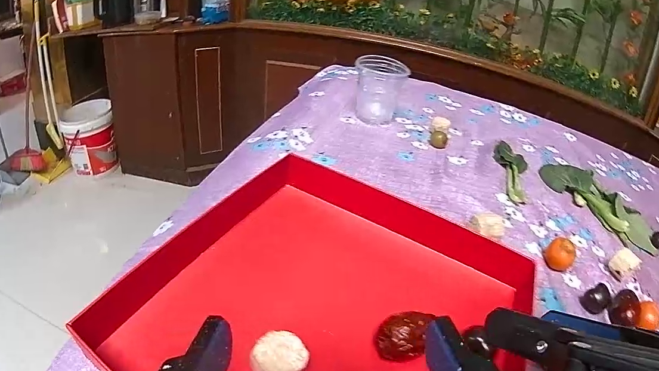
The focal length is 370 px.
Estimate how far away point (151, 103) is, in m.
1.375
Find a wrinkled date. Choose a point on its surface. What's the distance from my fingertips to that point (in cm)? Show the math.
Where the fingertips would meet: at (328, 321), depth ≈ 13.1 cm
Wrinkled date: at (398, 339), depth ≈ 20.7 cm
Ahead = object depth - fingertip depth = 20.7 - 13.1 = 7.6 cm
Right of the fingertips ≈ 4.1 cm
Down from the fingertips ≈ 3.2 cm
Distance = sqrt(ahead^2 + right^2 + down^2) = sqrt(7.6^2 + 4.1^2 + 3.2^2) = 9.2 cm
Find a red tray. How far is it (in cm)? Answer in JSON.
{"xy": [312, 253], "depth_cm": 27.7}
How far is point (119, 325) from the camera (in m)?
0.196
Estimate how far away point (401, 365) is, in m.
0.214
